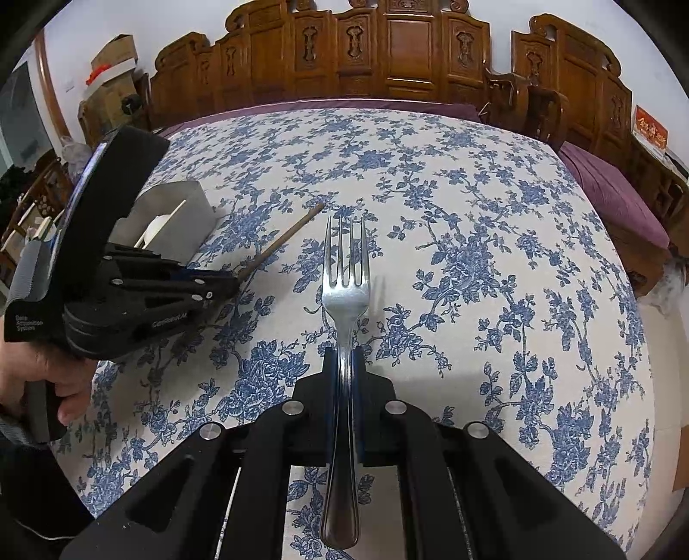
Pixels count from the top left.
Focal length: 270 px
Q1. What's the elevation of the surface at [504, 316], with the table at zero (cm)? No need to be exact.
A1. about 0 cm

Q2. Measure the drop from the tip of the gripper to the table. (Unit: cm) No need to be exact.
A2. about 4 cm

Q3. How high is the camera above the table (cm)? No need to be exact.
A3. about 17 cm

